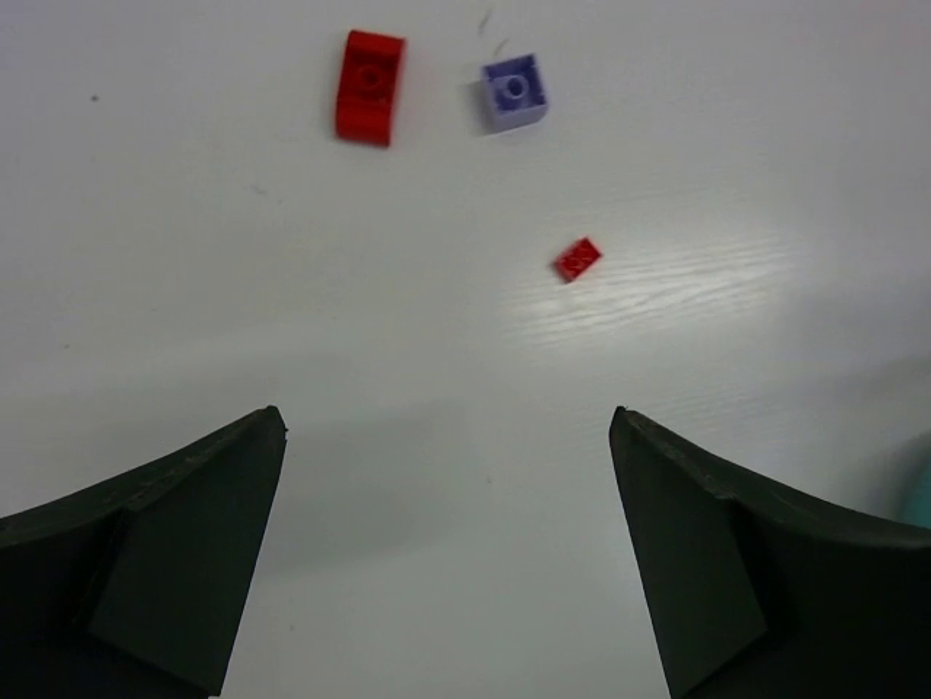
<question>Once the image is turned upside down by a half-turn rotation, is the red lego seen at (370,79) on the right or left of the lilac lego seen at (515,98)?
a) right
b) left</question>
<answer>a</answer>
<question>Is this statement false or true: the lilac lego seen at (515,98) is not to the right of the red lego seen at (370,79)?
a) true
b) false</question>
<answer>b</answer>
